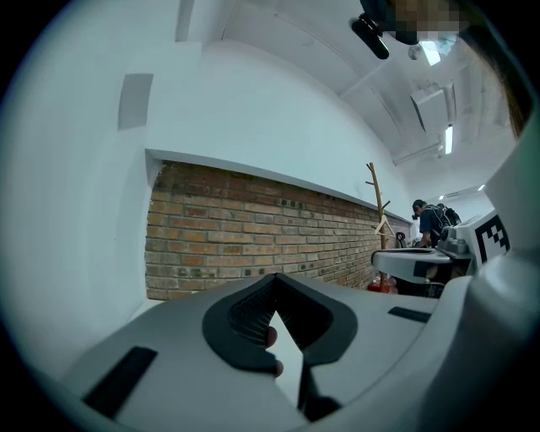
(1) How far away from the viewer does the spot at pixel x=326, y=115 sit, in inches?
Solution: The camera is 41.3 in from the spot at pixel x=326, y=115.
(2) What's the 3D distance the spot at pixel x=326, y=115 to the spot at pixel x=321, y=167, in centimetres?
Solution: The distance is about 75.2 cm.
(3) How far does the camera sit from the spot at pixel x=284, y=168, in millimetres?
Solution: 660 mm, roughly.
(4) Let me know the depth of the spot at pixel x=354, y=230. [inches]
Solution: It's 44.6 in away.
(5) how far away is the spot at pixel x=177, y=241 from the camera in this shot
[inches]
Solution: The spot at pixel x=177, y=241 sits about 19.8 in away.
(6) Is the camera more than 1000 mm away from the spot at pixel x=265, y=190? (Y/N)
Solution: N.
